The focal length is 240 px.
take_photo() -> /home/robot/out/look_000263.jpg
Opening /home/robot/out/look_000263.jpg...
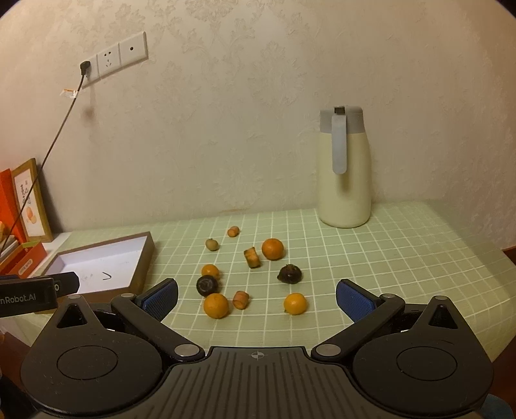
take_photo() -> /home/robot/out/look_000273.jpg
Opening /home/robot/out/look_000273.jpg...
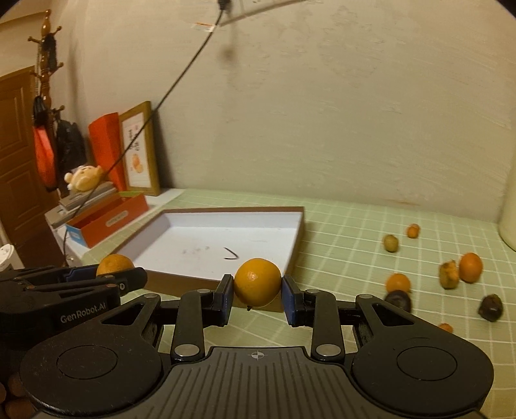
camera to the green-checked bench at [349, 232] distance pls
The camera is 41.3 centimeters from the green-checked bench at [349, 232].
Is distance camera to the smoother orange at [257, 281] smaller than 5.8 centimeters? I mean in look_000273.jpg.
No.
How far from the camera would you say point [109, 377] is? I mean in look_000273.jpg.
Estimated at 4.0 centimeters.
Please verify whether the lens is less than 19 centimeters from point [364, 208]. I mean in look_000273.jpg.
No.
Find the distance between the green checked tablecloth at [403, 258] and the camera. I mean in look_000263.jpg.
The green checked tablecloth at [403, 258] sits about 40.5 centimeters away.
